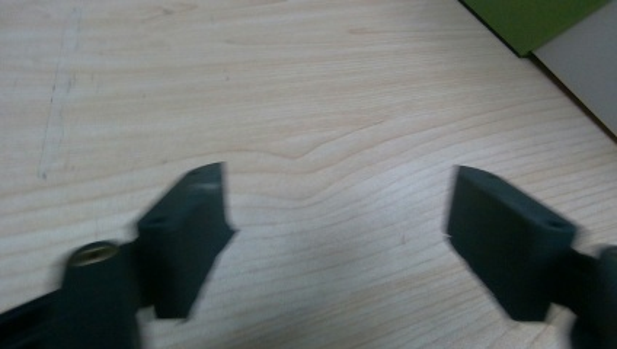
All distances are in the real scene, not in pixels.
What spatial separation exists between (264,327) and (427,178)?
0.108 m

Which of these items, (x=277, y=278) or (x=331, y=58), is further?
(x=331, y=58)

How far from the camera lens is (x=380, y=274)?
0.445 feet

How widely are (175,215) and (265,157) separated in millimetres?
100

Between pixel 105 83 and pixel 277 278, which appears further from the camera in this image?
pixel 105 83

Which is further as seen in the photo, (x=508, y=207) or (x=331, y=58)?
(x=331, y=58)

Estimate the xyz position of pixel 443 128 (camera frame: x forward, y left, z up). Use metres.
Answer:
(0.188, -0.080, 0.028)

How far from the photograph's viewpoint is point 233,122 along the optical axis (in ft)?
0.583

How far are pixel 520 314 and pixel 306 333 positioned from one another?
7.6cm

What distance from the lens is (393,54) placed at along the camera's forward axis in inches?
8.92

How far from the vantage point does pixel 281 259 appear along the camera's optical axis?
0.136m

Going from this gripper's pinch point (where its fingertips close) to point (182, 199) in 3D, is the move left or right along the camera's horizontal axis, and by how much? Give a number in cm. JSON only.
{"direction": "left", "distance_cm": 3.9}

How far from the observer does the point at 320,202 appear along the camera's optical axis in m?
0.153

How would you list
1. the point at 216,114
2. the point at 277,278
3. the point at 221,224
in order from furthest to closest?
1. the point at 216,114
2. the point at 277,278
3. the point at 221,224

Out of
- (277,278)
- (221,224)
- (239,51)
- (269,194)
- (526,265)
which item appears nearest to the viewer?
(526,265)

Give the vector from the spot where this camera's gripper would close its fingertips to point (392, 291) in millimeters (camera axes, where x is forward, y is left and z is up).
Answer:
(18, -25, -41)

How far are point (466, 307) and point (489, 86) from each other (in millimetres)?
154

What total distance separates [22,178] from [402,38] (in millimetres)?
249

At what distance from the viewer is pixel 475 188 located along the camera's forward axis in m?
0.083

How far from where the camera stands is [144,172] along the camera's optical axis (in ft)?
0.509

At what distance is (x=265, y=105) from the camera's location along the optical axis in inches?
7.38

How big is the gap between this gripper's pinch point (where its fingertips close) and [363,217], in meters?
0.042

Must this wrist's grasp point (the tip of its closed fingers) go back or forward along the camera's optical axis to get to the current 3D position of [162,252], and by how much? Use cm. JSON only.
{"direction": "back", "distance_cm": 4.9}

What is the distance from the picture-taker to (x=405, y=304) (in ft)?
0.423

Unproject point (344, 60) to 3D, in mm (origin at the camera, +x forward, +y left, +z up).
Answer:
(218, -25, 79)

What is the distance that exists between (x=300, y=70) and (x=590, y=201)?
180 millimetres

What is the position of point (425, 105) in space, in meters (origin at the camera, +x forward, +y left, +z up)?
(0.198, -0.074, 0.044)
